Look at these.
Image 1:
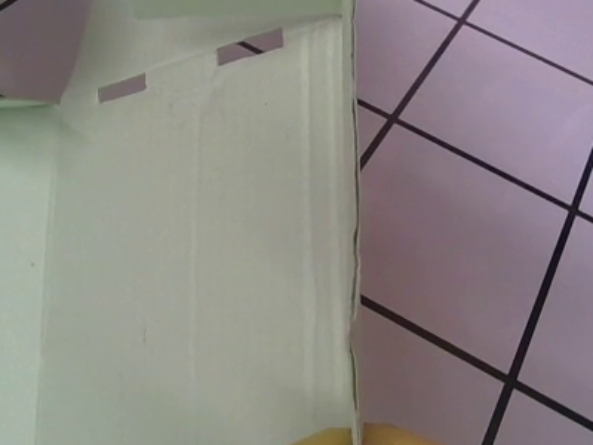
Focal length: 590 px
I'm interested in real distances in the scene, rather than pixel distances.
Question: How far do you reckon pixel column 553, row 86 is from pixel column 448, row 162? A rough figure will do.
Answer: approximately 10 cm

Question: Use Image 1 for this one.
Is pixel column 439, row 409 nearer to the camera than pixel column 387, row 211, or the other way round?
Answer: pixel column 439, row 409

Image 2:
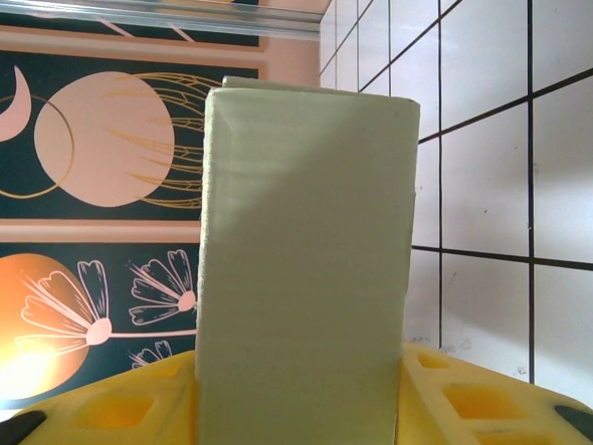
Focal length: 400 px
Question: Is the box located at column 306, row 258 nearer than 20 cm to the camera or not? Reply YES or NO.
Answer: YES

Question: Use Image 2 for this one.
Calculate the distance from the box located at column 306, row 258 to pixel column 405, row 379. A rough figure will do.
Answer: approximately 3 cm

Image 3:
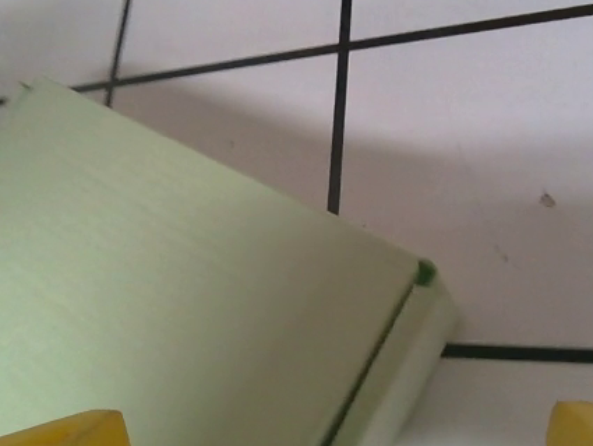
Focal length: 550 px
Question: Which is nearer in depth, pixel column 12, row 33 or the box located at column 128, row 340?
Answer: the box located at column 128, row 340

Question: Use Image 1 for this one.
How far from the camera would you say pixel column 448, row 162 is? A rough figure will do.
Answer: approximately 28 cm

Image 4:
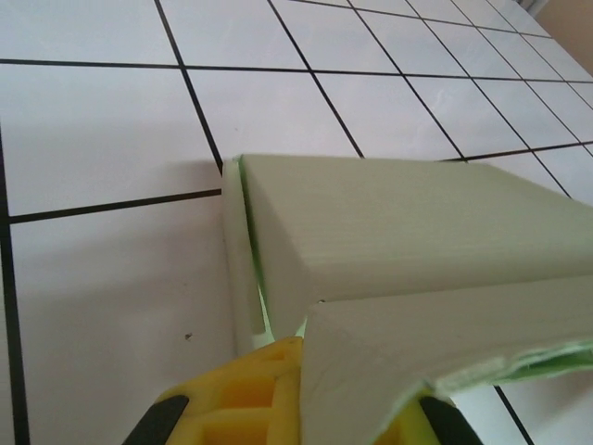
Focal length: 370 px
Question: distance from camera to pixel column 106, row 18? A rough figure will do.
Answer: approximately 24 cm

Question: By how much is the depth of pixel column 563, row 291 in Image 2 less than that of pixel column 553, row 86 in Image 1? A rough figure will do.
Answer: 10 cm

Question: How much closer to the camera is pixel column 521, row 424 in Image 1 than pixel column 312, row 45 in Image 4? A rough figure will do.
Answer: 9 cm

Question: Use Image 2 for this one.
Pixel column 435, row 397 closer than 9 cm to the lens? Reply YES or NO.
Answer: YES

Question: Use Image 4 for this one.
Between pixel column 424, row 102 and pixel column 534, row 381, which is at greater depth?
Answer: pixel column 424, row 102

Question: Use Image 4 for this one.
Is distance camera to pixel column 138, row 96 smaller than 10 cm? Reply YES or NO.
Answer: NO

